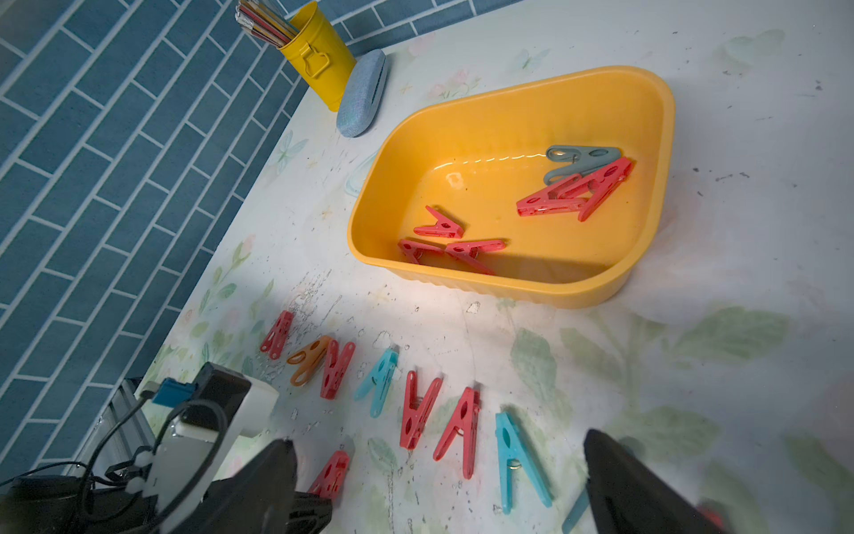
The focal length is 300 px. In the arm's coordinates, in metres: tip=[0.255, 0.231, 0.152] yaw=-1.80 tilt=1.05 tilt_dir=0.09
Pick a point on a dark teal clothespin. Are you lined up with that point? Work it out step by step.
Dark teal clothespin: at (511, 446)
Spot straight below the gripper: (532, 452)
Gap right in the image ~ -0.012 m
Gap up in the image ~ 0.004 m
Image right, in the arm's axes = (cos(yaw), sin(yaw)) = (cos(-1.80), sin(-1.80)) = (-0.227, -0.974)
Image up, in the arm's axes = (-sin(yaw), cos(yaw)) = (0.974, -0.227)
Move = gap right * image right + gap up * image up = -0.012 * (-0.227, -0.974) + 0.004 * (0.974, -0.227) = (0.007, 0.011) m
Goal = tip + move = (0.255, 0.231) + (0.007, 0.011) = (0.262, 0.242) m
Length of the move = sqrt(0.007**2 + 0.011**2) = 0.013 m
Lined up (within 0.02 m)? 0.013 < 0.02, so yes
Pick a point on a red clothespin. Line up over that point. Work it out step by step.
Red clothespin: at (464, 419)
Spot straight below the gripper: (532, 452)
Gap right in the image ~ -0.046 m
Gap up in the image ~ 0.020 m
Image right, in the arm's axes = (cos(yaw), sin(yaw)) = (cos(-1.80), sin(-1.80)) = (-0.227, -0.974)
Image up, in the arm's axes = (-sin(yaw), cos(yaw)) = (0.974, -0.227)
Move = gap right * image right + gap up * image up = -0.046 * (-0.227, -0.974) + 0.020 * (0.974, -0.227) = (0.030, 0.040) m
Goal = tip + move = (0.255, 0.231) + (0.030, 0.040) = (0.285, 0.271) m
Length of the move = sqrt(0.030**2 + 0.040**2) = 0.050 m
Lined up before moving (within 0.02 m)? 0.050 >= 0.02, so no
